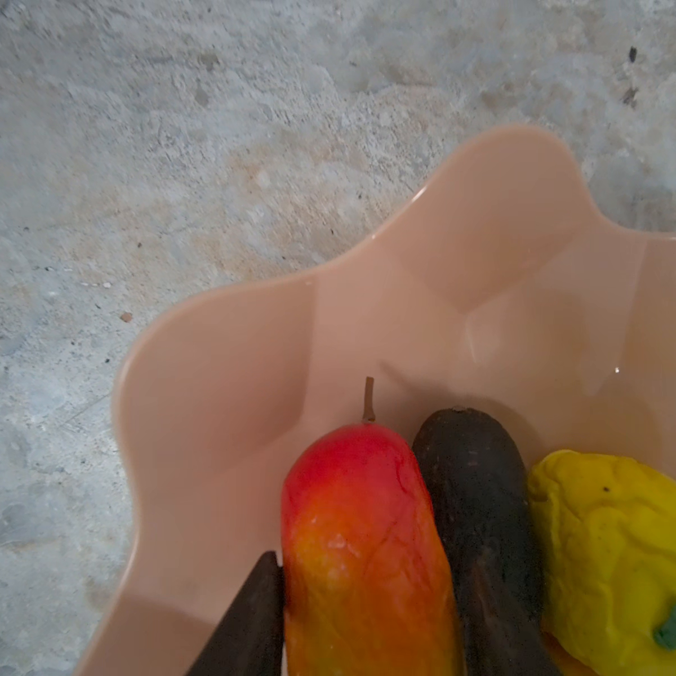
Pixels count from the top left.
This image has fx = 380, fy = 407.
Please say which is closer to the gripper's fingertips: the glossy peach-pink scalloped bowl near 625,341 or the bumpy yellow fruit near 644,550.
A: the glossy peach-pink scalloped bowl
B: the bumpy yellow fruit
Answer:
B
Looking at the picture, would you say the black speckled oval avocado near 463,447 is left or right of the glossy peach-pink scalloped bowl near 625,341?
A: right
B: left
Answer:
B
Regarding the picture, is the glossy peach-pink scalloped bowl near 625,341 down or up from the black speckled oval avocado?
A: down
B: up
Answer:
B
